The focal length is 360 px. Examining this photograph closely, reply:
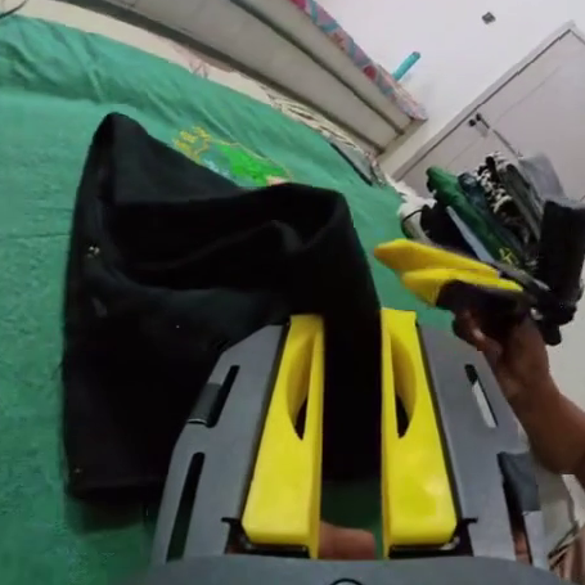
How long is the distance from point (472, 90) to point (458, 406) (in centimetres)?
265.0

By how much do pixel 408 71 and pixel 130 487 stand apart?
9.237 feet

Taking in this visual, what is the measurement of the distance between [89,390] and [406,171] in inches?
96.29

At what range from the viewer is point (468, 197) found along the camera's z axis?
73.0 centimetres

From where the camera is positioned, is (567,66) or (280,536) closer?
(280,536)

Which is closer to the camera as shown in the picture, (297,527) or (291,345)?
(297,527)

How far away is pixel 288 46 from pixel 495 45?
167.7cm

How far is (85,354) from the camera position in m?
0.163

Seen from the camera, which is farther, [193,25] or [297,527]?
[193,25]

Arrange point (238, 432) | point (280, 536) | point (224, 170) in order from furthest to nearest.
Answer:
point (224, 170) → point (238, 432) → point (280, 536)

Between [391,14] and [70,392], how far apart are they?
3.122 m

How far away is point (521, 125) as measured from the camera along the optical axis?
1887 millimetres

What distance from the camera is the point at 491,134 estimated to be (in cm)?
199.0

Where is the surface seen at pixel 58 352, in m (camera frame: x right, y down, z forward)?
(-0.119, 0.028, 0.163)

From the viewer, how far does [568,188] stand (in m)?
1.787

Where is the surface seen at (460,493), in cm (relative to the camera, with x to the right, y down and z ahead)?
(3.2, 4.0, 6.0)

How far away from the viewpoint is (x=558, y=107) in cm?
174.7

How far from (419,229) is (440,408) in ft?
2.732

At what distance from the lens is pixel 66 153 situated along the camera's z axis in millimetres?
257

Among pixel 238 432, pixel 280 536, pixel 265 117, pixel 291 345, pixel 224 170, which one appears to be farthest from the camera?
pixel 265 117

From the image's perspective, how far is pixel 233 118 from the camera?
530mm

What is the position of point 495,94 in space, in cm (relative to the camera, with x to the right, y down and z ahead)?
(127.4, -134.8, 194.8)

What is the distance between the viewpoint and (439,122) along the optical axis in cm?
215.4
